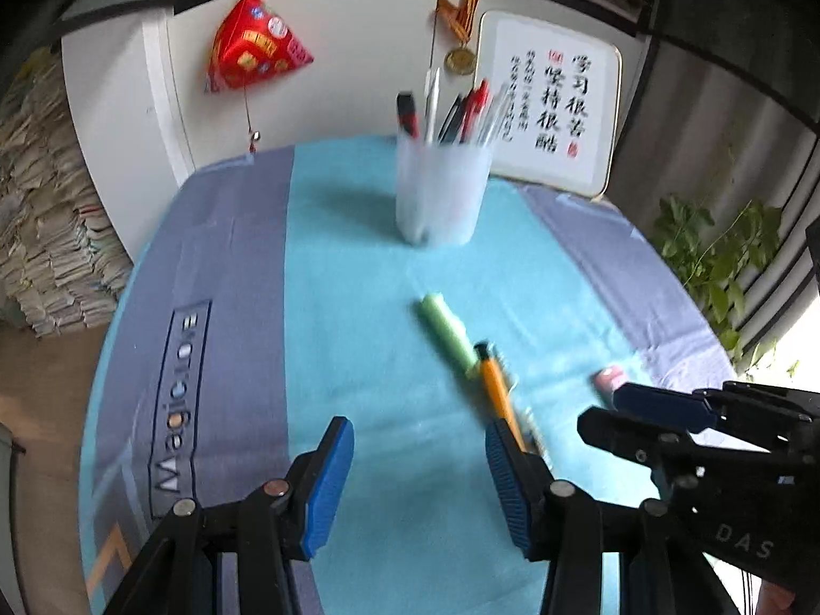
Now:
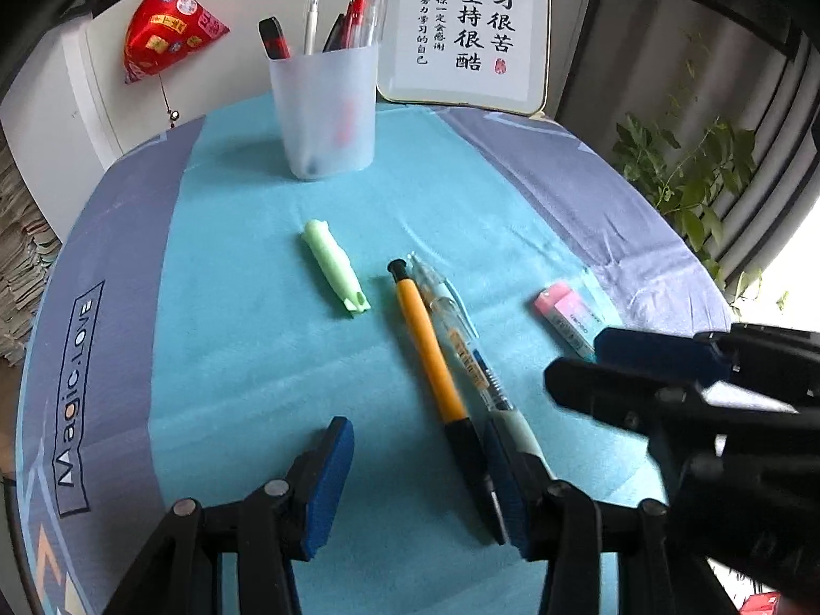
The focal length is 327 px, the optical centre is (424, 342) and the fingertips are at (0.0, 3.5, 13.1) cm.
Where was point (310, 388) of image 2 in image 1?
[444, 431]
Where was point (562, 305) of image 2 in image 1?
[615, 383]
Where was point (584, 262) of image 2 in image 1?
[632, 347]
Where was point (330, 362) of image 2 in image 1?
[458, 414]
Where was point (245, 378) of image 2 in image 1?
[384, 420]
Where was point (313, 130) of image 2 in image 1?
[430, 207]
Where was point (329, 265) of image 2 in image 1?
[450, 336]
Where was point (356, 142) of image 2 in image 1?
[463, 224]
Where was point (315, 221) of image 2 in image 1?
[433, 292]
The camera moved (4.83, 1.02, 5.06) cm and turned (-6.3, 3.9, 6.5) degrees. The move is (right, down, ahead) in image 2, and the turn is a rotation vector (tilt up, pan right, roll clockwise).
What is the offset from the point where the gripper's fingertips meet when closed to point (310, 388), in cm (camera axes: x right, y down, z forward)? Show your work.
In image 1: (444, 431)
Lens distortion: small
Corrected for the turn = (444, 431) rotated by (6.3, -3.9, -6.5) degrees = (429, 392)
Parallax in x = 429 - 310 = 119 px
Pixels from centre = 429 - 424 = 5 px
Depth = (focal length * move right - pixels from centre * move ahead) / parallax = (327 * 4.83 - 5 * 5.06) / 119 = (1579.41 - 25.3) / 119 = 1554.11 / 119 = 13.1 cm
Right of the camera ~ -4.7 cm
Down from the camera ~ 1.9 cm
From the fingertips = (right, down, depth) - fingertips = (-4.7, 1.9, 13.1) - (0.0, 3.5, 13.1) = (-4.7, -1.6, 0.0) cm
Between the fingers? maybe
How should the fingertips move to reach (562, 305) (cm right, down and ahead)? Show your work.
In image 1: (615, 383)
Lens distortion: too large to triangulate
Estimated depth ~ 14.8 cm
Right of the camera ~ 6.7 cm
Down from the camera ~ -1.8 cm
From the fingertips = (right, down, depth) - fingertips = (6.7, -1.8, 14.8) - (0.0, 3.5, 13.1) = (6.7, -5.3, 1.7) cm
Between the fingers? no
